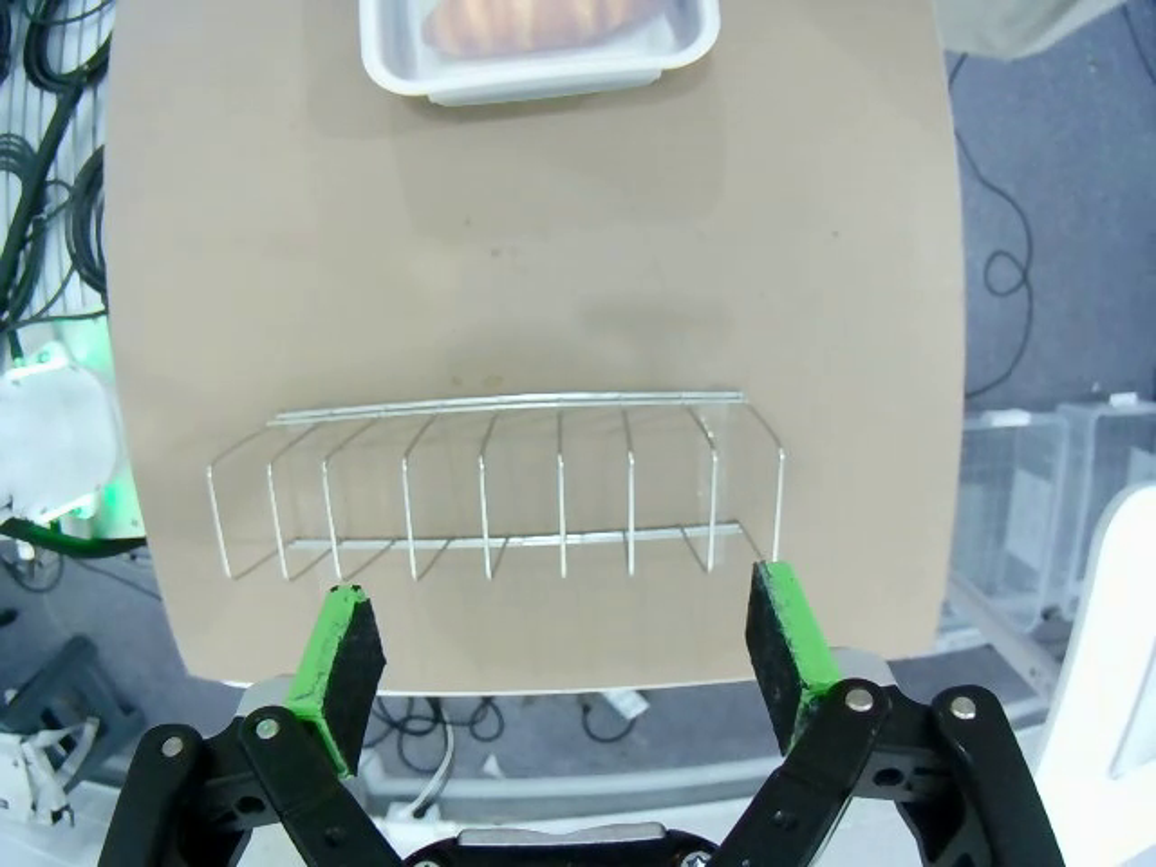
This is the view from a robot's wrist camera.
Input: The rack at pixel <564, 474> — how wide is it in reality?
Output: The rack at pixel <564, 474>: about 11.4 cm.
